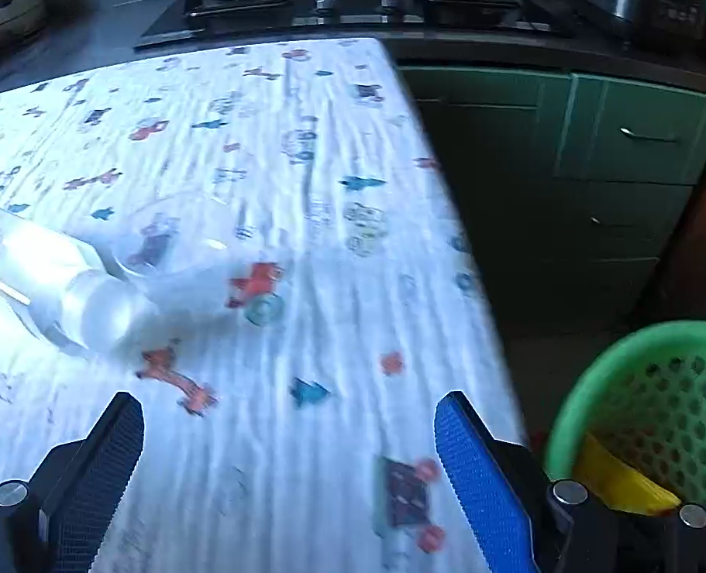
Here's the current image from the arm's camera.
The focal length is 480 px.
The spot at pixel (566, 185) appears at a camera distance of 818 millimeters.
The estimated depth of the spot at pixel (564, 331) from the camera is 1153 millimeters.
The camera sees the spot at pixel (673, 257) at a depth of 973 millimeters.
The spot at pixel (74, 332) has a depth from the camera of 206 millimeters.
